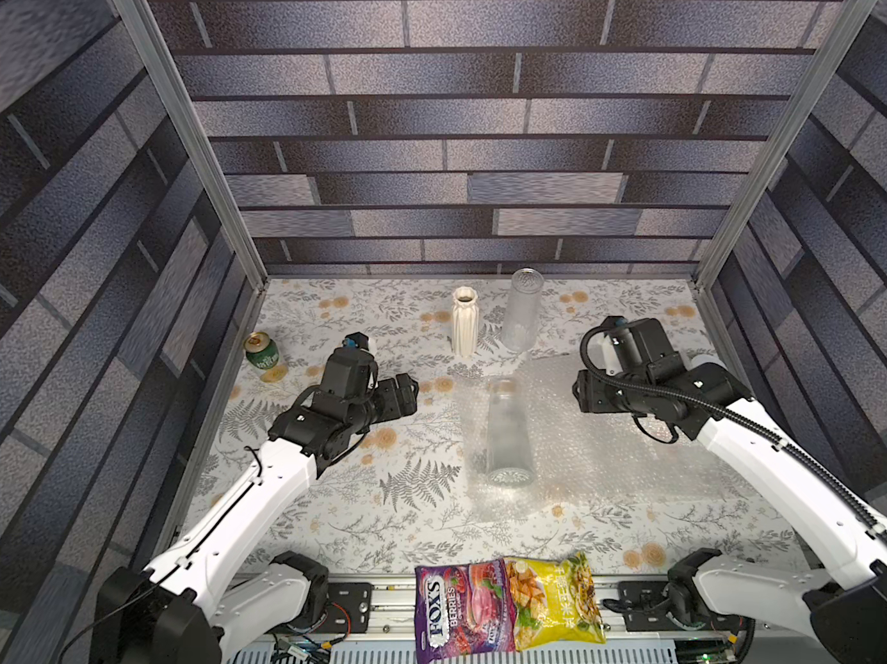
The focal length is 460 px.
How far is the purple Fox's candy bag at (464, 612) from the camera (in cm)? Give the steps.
Actual span ≈ 16.5 cm
Edges: (412, 617), (516, 606)
Span in the image = √((516 - 412)² + (617 - 606)²) = 105 px
Distance = focal length × actual span / span in the image = 460 × 16.5 / 105 = 72.3 cm
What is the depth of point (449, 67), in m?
0.874
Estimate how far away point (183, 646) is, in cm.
38.8
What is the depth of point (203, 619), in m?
0.402
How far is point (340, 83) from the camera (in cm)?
88.9
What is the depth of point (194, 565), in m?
0.424
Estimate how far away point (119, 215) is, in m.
0.756
